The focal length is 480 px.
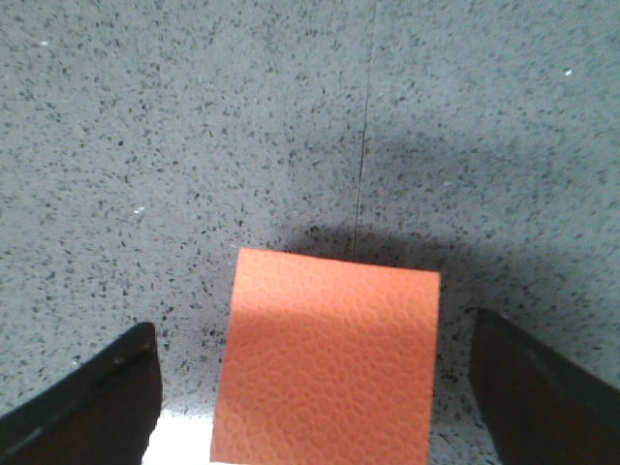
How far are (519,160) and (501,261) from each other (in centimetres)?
4.6

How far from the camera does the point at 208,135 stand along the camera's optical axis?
21.6 centimetres

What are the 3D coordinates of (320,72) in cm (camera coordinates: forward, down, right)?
(22.3, -6.9, 0.6)

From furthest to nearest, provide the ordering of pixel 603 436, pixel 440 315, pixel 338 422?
pixel 440 315 > pixel 338 422 > pixel 603 436

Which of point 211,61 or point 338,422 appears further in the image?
point 211,61

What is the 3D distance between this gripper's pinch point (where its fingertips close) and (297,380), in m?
0.024

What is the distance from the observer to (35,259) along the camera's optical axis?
0.205 m

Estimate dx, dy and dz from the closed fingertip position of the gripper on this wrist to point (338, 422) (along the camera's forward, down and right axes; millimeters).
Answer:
(17, 24, 6)

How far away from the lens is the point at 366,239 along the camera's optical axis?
0.206 metres

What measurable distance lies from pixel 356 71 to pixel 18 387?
19.7 cm

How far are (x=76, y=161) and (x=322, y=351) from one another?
0.479ft

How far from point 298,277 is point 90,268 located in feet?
0.354

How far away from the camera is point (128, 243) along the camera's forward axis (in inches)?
8.11

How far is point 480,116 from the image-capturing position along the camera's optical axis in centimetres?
21.8

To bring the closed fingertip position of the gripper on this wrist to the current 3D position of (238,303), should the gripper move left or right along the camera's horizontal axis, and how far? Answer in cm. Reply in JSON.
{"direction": "left", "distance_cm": 2.3}

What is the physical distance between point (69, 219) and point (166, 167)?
0.047m

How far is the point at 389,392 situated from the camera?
135 mm

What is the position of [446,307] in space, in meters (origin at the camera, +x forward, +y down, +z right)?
(0.200, 0.036, 0.058)

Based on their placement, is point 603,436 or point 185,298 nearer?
point 603,436

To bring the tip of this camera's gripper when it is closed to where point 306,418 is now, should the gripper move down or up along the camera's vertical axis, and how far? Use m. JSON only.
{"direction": "down", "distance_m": 0.023}

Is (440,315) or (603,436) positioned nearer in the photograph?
(603,436)

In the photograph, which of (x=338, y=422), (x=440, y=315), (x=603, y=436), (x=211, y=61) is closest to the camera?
(x=603, y=436)

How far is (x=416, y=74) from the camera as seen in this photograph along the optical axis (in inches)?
8.75

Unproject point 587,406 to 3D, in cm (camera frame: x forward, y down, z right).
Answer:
(7.3, 2.8, 4.3)

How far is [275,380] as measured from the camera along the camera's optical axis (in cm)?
13.6

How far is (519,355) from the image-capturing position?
9.2 cm

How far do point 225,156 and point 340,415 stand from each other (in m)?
0.124
